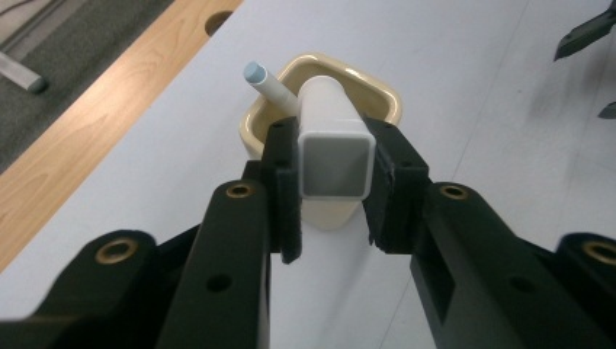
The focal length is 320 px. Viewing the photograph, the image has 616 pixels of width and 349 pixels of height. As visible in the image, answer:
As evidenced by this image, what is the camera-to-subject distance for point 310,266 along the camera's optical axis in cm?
25.8

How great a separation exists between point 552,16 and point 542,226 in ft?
0.831

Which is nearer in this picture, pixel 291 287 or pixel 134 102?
pixel 291 287

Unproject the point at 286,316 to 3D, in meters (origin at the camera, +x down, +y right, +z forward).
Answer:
(0.110, -0.016, 0.245)

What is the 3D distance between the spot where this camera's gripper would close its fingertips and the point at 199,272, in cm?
6.5

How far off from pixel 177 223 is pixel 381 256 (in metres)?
0.177

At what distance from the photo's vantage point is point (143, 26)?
1215 millimetres

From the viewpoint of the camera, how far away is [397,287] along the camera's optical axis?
25.1 cm

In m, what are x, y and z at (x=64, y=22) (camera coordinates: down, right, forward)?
(-0.595, -0.952, 1.224)

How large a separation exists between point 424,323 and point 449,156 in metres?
0.148

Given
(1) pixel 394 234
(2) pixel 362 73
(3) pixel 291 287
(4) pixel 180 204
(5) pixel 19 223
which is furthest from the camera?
(5) pixel 19 223

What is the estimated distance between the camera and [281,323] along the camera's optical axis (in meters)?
0.242

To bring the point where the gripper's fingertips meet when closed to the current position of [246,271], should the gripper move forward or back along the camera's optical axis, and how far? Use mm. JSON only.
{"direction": "back", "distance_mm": 57}

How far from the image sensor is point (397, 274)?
0.254m

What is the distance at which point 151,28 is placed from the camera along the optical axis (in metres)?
0.391

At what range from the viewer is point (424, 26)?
0.356 metres

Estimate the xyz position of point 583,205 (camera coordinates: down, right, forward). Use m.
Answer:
(0.027, 0.239, 0.272)

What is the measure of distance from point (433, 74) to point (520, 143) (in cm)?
10.8

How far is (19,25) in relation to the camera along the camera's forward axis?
121.6cm

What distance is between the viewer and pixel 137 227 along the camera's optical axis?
27.5 centimetres

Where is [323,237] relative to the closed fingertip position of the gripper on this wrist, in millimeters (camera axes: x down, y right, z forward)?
(58, 8, 160)

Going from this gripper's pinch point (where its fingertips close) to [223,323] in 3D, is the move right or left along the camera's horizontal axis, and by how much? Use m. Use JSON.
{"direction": "left", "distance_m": 0.016}

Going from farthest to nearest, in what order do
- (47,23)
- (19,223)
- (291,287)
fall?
(47,23)
(19,223)
(291,287)

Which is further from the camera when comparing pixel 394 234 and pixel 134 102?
pixel 134 102

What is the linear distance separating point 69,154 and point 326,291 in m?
0.300

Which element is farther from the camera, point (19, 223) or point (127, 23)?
point (127, 23)

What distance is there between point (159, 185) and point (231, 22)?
206 millimetres
